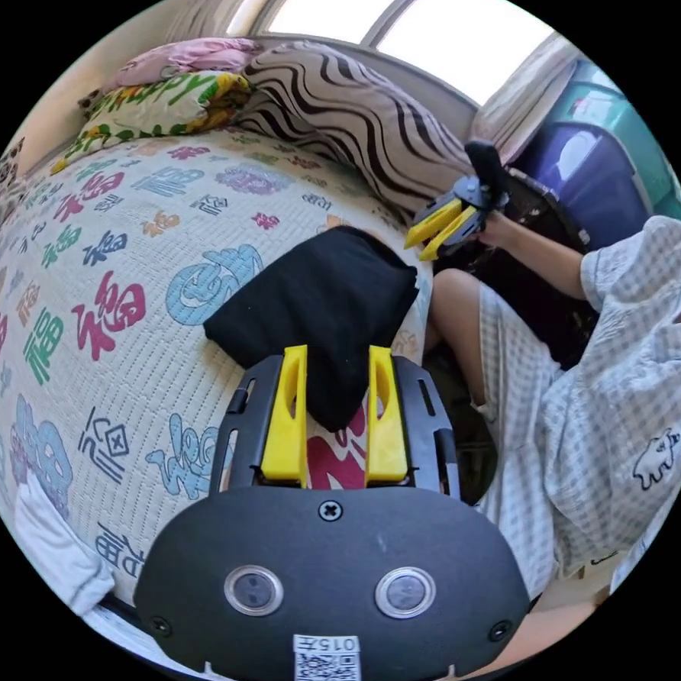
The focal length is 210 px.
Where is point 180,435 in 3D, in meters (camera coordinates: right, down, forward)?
(-0.171, 0.101, 0.176)

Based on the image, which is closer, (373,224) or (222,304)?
(222,304)

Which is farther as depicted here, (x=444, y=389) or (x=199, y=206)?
(x=444, y=389)

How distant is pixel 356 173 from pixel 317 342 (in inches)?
30.65

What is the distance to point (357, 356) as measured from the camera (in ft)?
0.873

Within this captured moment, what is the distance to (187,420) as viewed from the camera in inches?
7.33

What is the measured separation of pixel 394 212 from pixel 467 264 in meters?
0.286

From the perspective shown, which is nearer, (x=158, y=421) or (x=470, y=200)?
(x=158, y=421)

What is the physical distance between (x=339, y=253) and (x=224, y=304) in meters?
0.196

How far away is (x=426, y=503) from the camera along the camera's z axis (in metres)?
0.045

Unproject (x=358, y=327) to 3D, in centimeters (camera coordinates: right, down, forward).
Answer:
(2.4, -1.7, 28.2)

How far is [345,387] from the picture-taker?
242 millimetres

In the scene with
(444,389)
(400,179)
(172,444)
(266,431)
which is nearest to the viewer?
(266,431)

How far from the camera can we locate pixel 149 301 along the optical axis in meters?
0.210

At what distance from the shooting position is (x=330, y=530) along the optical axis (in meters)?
0.040

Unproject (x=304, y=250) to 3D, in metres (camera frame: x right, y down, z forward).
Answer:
(-0.055, -0.137, 0.307)

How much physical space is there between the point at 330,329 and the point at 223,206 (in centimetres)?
33.8

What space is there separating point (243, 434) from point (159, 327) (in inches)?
9.41

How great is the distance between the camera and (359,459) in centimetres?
24.6

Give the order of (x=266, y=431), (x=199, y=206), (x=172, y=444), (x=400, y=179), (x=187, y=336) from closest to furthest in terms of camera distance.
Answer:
(x=266, y=431), (x=172, y=444), (x=187, y=336), (x=199, y=206), (x=400, y=179)

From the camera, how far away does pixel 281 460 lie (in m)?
0.063

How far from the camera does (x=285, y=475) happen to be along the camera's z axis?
6.0 centimetres

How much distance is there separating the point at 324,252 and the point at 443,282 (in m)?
0.336
